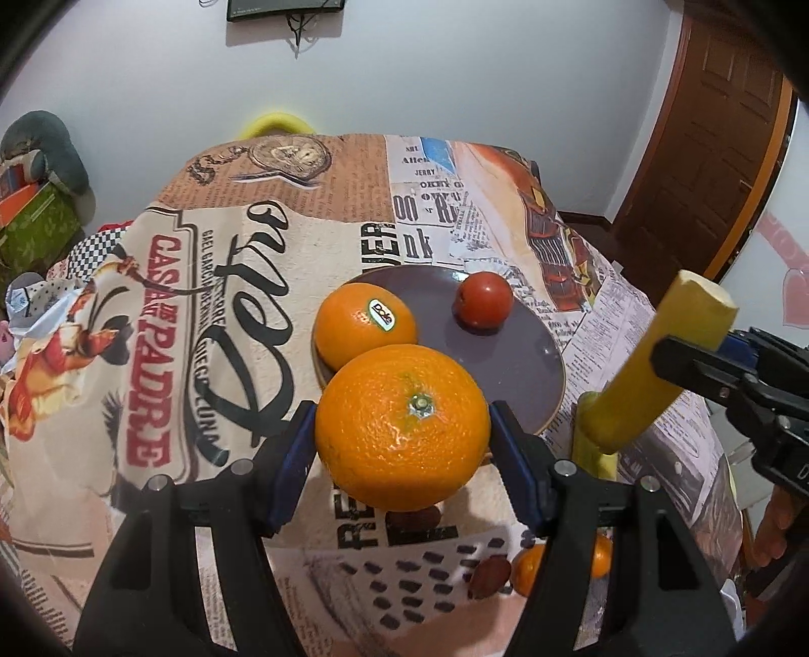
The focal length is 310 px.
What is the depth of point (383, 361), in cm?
10.3
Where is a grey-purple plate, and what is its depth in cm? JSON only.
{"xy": [515, 363], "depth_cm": 23.8}
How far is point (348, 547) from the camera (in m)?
0.14
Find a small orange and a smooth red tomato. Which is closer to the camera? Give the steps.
Small orange: at (403, 416), depth ≈ 8.9 cm
Smooth red tomato: at (484, 299), depth ≈ 24.1 cm
Depths: 8.9 < 24.1
Closer to the camera: small orange
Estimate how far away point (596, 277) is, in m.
0.35
